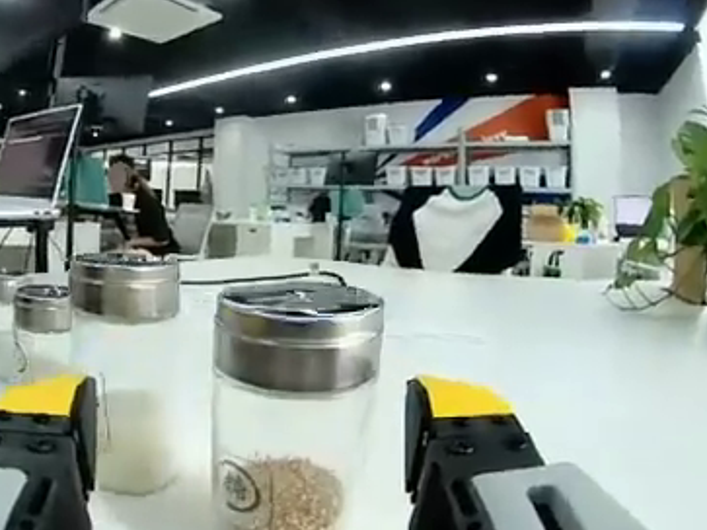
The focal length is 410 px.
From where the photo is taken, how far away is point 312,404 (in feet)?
0.358

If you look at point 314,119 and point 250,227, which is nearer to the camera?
point 250,227

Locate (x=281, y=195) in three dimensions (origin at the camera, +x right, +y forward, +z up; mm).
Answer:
(-1028, 5788, 991)

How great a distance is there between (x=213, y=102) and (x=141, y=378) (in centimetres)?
592.6

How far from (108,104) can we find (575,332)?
2.174 m

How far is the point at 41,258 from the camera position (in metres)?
0.788

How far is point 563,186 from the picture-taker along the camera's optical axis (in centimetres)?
424.6

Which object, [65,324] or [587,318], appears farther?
[587,318]

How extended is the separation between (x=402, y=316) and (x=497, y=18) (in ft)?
13.627

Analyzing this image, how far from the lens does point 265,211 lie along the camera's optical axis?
13.915ft

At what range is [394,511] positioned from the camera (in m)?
0.187

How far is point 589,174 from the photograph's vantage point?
13.791 feet

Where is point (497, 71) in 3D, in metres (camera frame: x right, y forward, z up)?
(2.026, 4.771, 2.389)

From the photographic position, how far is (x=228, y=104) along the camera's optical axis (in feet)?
17.464

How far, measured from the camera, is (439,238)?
49.34 inches

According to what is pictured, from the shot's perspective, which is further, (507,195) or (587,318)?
(507,195)

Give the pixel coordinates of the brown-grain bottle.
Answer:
(295,433)

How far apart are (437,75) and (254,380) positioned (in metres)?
5.756

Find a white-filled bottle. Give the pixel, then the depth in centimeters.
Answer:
[127, 371], 15.6 centimeters
